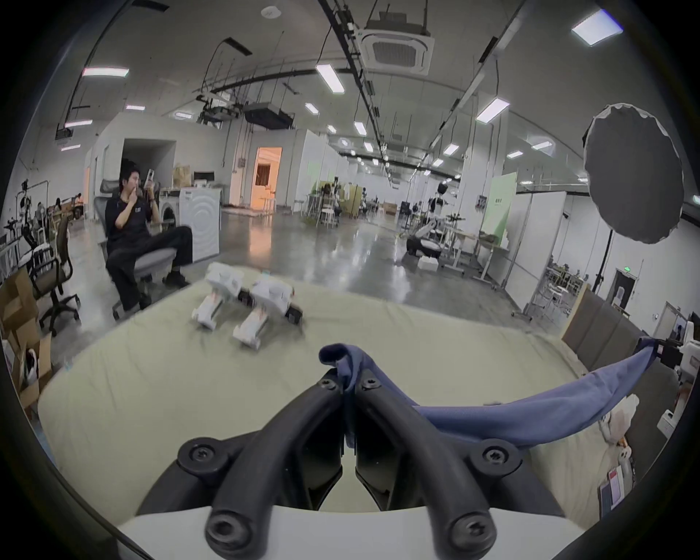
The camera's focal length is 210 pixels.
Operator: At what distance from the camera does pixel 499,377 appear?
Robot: 525 mm.
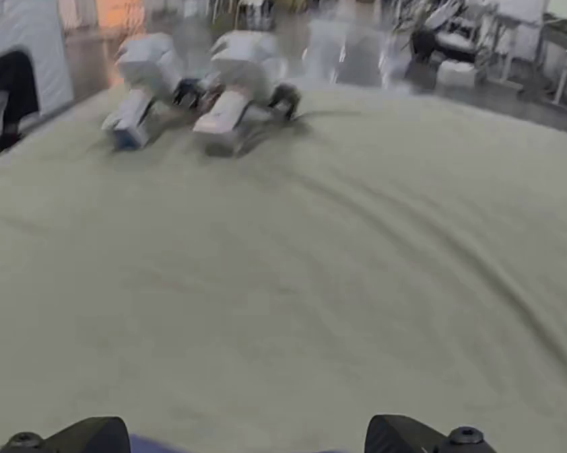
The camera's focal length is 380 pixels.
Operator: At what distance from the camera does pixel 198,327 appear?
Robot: 322 mm.
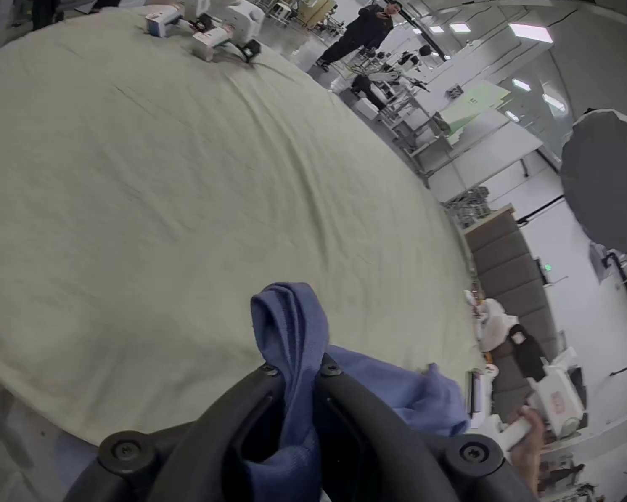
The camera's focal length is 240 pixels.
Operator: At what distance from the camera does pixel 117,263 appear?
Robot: 183 mm.
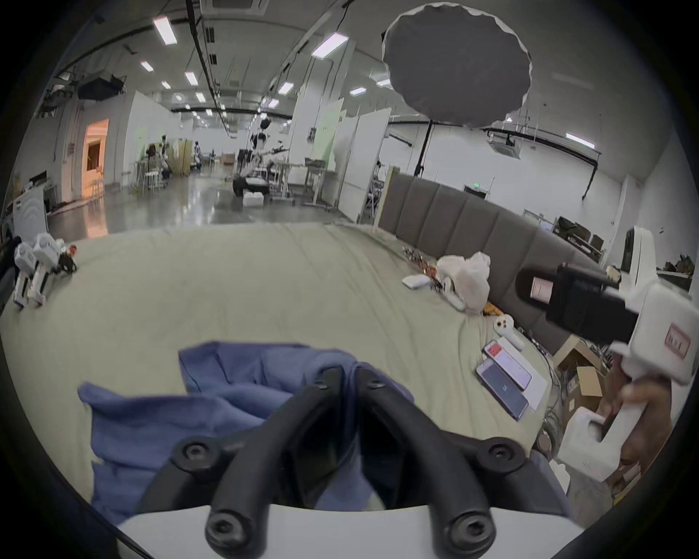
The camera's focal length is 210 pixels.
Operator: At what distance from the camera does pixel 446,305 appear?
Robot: 585 mm.
